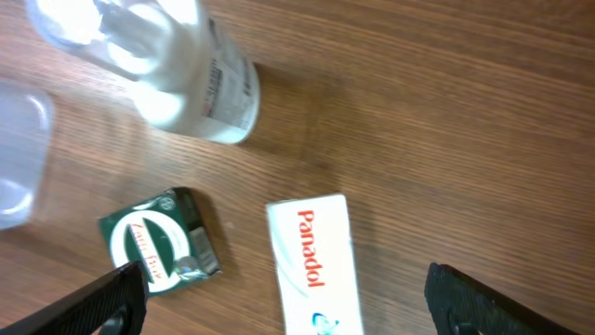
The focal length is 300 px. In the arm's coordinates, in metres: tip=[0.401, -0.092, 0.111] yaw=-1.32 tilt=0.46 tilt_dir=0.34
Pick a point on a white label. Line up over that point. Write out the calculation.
White label: pixel (309, 222)
Going straight down, the gripper lands at: (302, 227)
Error right in the picture: about 0.005 m
Error up in the picture: about 0.003 m
Picture right, in the arm's axes = (cos(yaw), sin(yaw)) = (cos(-1.32), sin(-1.32)) = (0.248, -0.969)
Picture up, in the arm's axes = (-sin(yaw), cos(yaw)) = (0.969, 0.248)
Move = error right * picture right + error up * picture up = 0.005 * (0.248, -0.969) + 0.003 * (0.969, 0.248) = (0.004, -0.004) m
Target = tip + move = (0.401, -0.092) + (0.004, -0.004) = (0.405, -0.096) m
Distance to move = sqrt(0.004^2 + (-0.004)^2) = 0.006 m
Already lined up (within 0.02 m)? 0.006 < 0.02, so yes
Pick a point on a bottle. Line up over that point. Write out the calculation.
Bottle: pixel (153, 40)
Going straight down, the gripper lands at: (302, 227)
Error right in the picture: about -0.050 m
Error up in the picture: about 0.079 m
Picture right, in the arm's axes = (cos(yaw), sin(yaw)) = (cos(-1.32), sin(-1.32)) = (0.248, -0.969)
Picture up, in the arm's axes = (-sin(yaw), cos(yaw)) = (0.969, 0.248)
Move = error right * picture right + error up * picture up = -0.050 * (0.248, -0.969) + 0.079 * (0.969, 0.248) = (0.064, 0.068) m
Target = tip + move = (0.401, -0.092) + (0.064, 0.068) = (0.465, -0.024) m
Distance to move = sqrt(0.064^2 + 0.068^2) = 0.093 m
Already lined up (within 0.02 m)? 0.093 >= 0.02, so no
